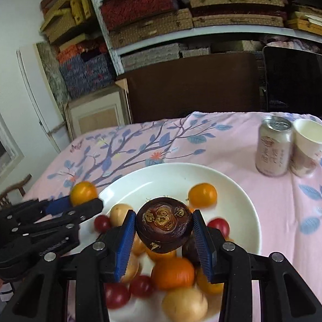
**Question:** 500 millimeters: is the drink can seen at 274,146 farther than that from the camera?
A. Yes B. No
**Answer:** B

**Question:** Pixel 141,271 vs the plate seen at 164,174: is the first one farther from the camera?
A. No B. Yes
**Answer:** A

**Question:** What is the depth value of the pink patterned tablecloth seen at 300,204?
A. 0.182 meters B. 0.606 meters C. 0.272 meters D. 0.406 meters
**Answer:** A

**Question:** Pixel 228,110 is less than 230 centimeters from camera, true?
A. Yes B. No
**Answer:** A

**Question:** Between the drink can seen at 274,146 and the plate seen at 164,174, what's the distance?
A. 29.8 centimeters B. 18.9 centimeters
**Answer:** B

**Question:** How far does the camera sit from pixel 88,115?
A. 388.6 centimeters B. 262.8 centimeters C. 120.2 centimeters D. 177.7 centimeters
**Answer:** C

